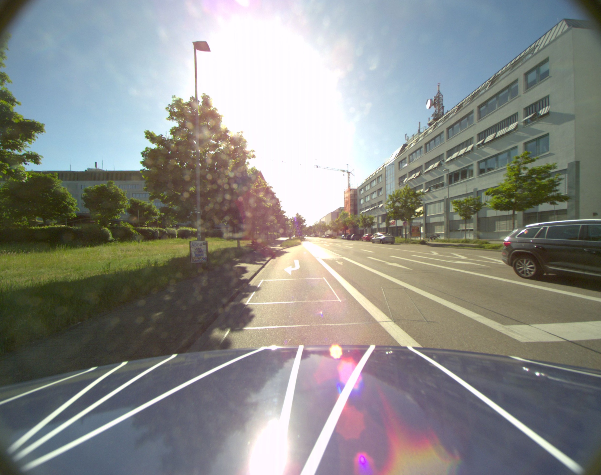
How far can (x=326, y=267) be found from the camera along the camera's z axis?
10.5 meters

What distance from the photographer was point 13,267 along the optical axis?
32.6 ft

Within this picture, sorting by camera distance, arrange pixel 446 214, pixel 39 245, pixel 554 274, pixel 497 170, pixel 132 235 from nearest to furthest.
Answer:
pixel 554 274 → pixel 39 245 → pixel 497 170 → pixel 132 235 → pixel 446 214

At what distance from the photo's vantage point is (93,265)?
11.3m

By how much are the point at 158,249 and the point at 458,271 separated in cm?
2423

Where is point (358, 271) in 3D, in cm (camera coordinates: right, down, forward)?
(239, 136, 894)

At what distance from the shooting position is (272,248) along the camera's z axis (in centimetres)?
2396

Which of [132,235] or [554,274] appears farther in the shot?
[132,235]

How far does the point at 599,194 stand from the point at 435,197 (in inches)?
714

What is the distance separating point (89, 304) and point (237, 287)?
3165 millimetres

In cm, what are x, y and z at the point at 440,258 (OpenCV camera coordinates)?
(815, 109, 1239)

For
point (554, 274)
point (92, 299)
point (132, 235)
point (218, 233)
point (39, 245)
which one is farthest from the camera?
point (218, 233)

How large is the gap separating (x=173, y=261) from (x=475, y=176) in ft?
115

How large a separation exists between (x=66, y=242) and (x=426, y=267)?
32798 millimetres

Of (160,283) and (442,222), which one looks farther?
(442,222)

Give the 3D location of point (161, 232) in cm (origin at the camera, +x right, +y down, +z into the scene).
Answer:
(-2186, -114, 3284)

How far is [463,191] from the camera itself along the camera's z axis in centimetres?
2966

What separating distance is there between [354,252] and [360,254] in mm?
1822

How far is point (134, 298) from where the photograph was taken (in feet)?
15.9

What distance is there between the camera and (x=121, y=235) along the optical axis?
2654 cm

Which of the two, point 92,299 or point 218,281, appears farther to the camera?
point 218,281

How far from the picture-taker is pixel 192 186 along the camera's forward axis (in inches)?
389

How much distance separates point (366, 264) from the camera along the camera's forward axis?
10874mm
